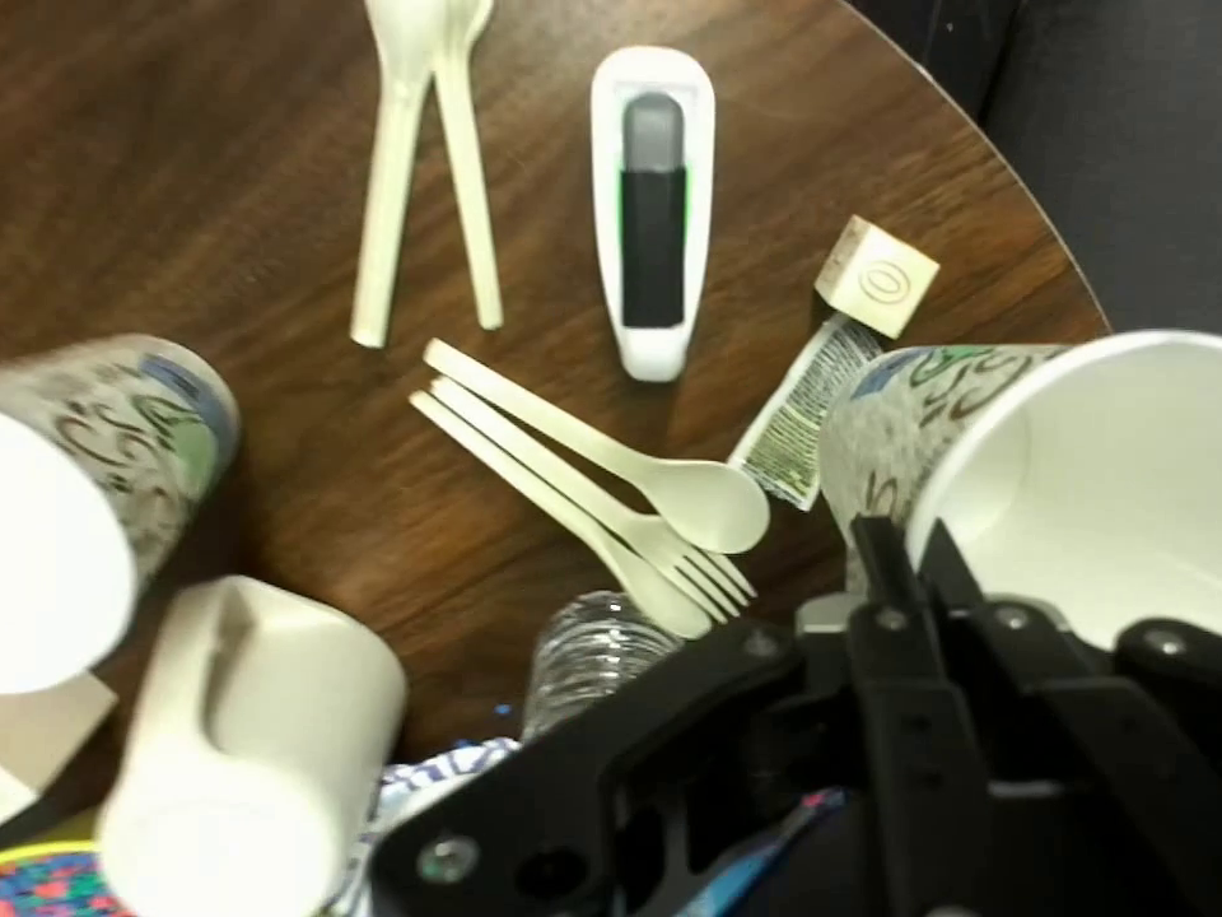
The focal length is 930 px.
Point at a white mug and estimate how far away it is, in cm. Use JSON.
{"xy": [325, 676], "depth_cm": 35.5}
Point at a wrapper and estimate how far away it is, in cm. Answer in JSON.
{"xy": [798, 427], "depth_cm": 36.9}
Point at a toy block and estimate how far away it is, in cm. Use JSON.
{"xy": [878, 279], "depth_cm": 32.9}
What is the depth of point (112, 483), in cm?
25.6
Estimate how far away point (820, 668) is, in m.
0.126
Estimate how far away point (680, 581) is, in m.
0.389
